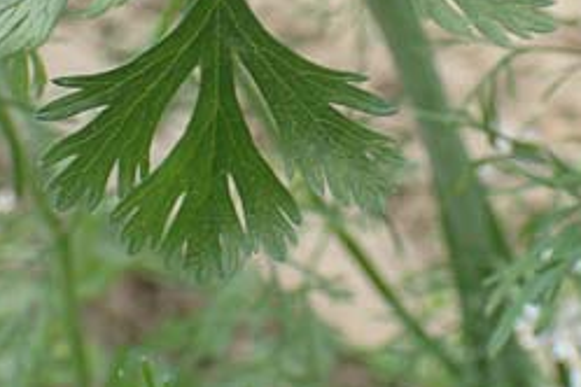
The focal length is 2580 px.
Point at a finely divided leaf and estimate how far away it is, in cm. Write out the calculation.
Pixel: (215, 141)
Edges: (47, 155), (388, 141)
Apparent span = √((388 − 47)² + (155 − 141)²) = 341 px
Real span ≈ 2.7 cm
Distance = focal length × real span ÷ apparent span = 2580 × 2.7 ÷ 341 = 20.4 cm
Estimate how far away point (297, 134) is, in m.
0.21
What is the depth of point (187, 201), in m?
0.21
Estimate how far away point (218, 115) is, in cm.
20.9
